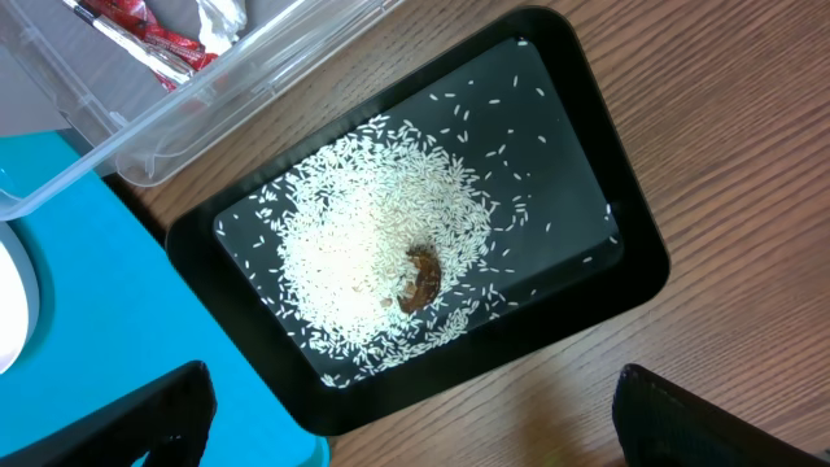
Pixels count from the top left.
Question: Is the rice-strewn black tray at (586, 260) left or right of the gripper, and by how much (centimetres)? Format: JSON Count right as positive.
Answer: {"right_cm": 12.1}

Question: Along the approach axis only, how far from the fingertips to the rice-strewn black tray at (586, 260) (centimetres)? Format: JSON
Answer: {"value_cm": 18.6}

